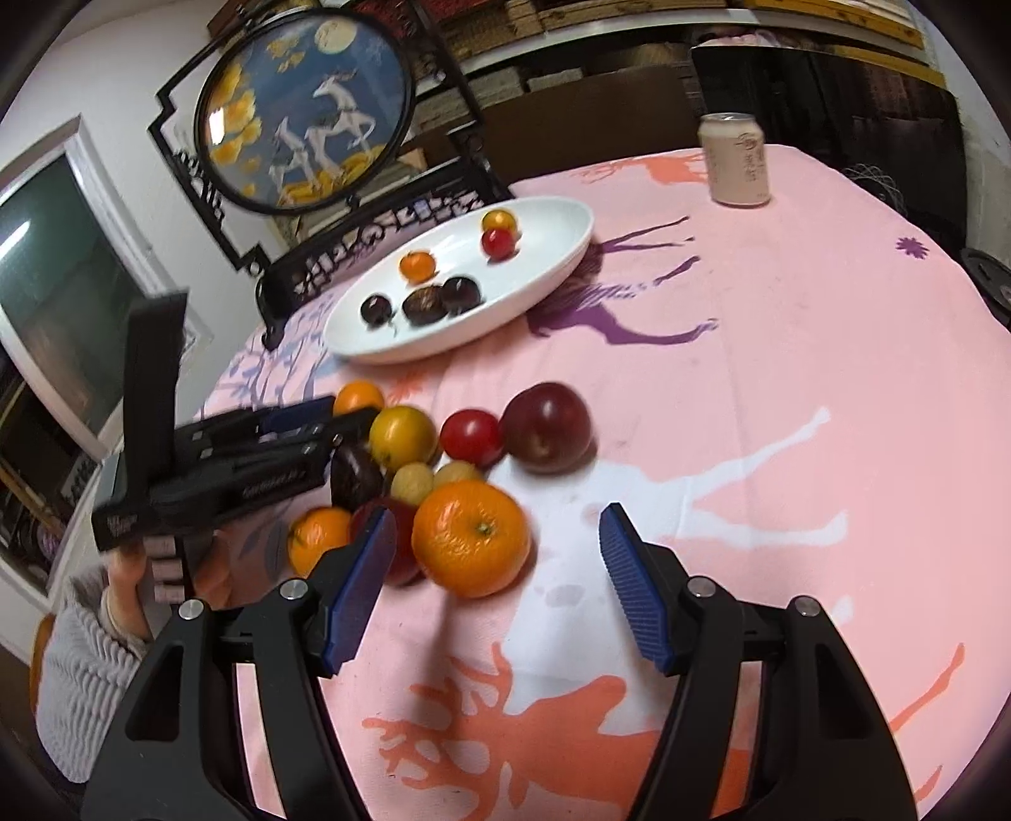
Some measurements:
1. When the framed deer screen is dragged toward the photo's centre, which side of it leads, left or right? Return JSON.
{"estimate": "right"}
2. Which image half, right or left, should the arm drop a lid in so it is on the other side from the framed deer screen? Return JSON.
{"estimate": "right"}
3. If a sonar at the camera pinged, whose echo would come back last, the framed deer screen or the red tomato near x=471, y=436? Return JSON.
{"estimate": "the framed deer screen"}
